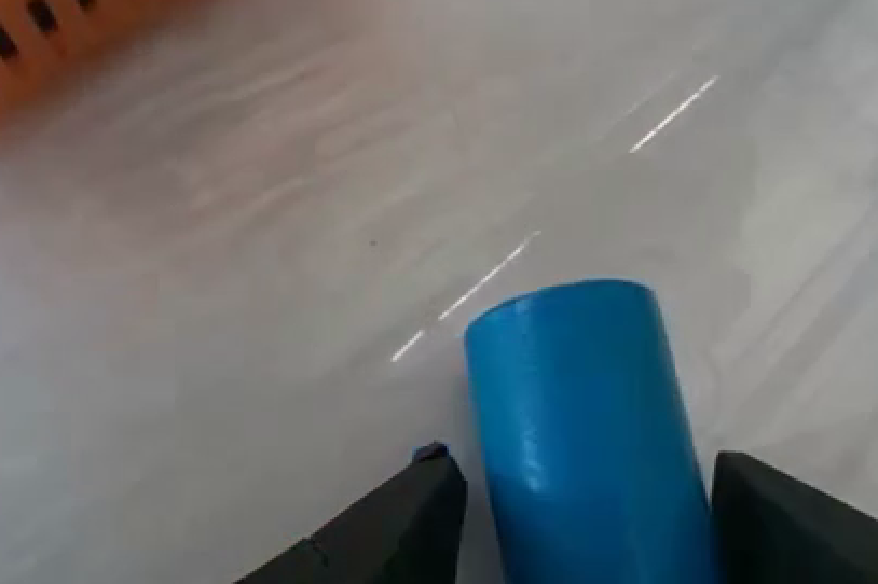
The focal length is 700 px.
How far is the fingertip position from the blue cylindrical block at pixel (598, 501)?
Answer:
1.9 cm
